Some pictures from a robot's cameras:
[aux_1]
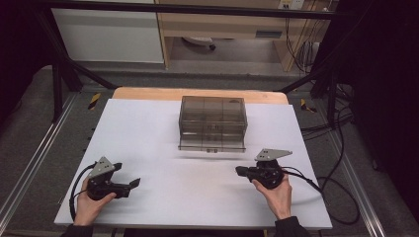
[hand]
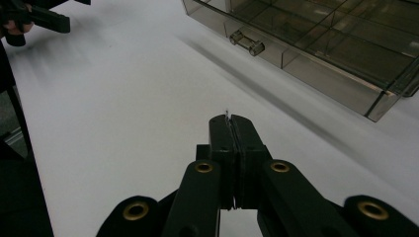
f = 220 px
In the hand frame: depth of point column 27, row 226 Roughly 7.9 inches from the viewpoint.
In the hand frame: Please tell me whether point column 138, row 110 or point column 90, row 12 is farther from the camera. The more distant is point column 90, row 12.
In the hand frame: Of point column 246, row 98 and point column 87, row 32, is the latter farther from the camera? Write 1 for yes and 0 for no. 1
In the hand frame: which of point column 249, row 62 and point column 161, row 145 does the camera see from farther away Point column 249, row 62, I'd say.
